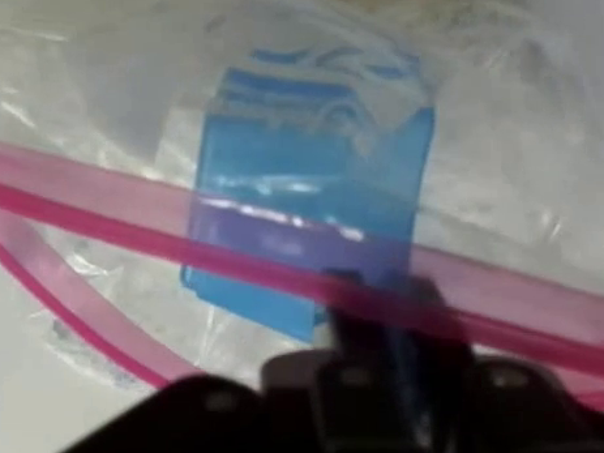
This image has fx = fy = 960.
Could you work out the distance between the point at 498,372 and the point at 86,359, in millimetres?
Around 234 mm, point to point.
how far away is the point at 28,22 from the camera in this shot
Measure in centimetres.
31.7 cm or so.
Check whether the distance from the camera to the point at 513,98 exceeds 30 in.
Nope
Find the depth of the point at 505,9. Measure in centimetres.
I'd say 33.5 cm.
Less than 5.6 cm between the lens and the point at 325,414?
Nope
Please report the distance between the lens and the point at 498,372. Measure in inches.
That's 5.2 in.
